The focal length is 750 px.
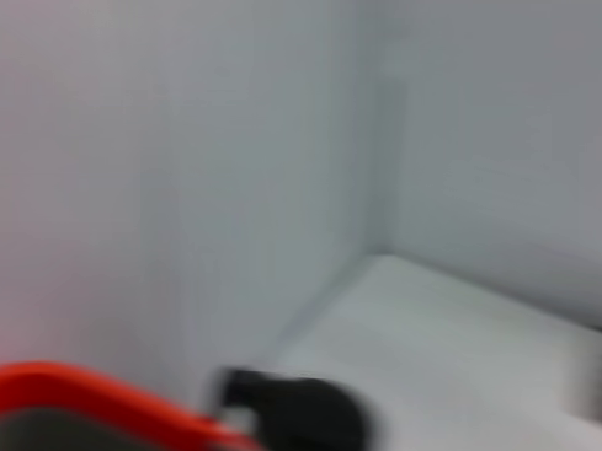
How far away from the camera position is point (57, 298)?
1.501ft

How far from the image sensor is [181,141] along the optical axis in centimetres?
52.5

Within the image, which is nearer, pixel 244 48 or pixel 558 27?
pixel 244 48

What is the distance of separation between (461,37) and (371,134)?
14.1 cm

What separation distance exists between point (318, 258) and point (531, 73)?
284 mm

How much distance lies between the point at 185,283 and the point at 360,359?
0.212m

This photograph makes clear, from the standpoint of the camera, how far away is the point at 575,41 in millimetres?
684

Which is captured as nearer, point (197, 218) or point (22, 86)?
point (22, 86)

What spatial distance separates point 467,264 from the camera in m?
0.841

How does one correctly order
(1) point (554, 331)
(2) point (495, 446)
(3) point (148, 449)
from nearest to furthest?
(3) point (148, 449) < (2) point (495, 446) < (1) point (554, 331)

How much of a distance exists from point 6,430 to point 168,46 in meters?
0.248

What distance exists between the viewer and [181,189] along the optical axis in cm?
54.2

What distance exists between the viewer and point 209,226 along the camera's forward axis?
0.590 meters

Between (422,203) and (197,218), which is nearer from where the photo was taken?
(197,218)

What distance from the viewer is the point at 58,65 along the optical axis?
1.338 ft

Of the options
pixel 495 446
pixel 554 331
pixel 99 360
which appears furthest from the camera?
pixel 554 331

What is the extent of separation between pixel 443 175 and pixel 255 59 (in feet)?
0.966

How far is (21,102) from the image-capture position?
393mm

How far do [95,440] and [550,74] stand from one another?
0.529 m

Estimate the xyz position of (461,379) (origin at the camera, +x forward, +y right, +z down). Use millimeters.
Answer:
(702, 149, 144)

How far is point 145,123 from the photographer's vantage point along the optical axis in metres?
0.484

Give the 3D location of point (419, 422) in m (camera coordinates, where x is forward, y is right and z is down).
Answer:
(0.649, 0.102, 0.170)

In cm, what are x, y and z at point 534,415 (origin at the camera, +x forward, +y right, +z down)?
(67.1, 20.8, 17.0)
